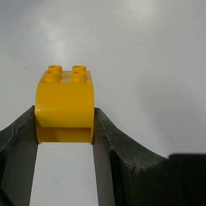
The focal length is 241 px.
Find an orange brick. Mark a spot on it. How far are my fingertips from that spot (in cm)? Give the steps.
Where the fingertips would meet: at (65, 112), depth ≈ 14.9 cm
Orange brick: at (64, 101), depth ≈ 12.9 cm
Forward = object depth - fingertip depth = 12.9 - 14.9 = -2.0 cm
Right of the fingertips ≈ 0.0 cm
Down from the fingertips ≈ -0.8 cm
Distance = sqrt(forward^2 + right^2 + down^2) = sqrt((-2.0)^2 + 0.0^2 + (-0.8)^2) = 2.2 cm
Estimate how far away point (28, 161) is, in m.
0.11
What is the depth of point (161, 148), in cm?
32.3
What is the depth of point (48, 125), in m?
0.13
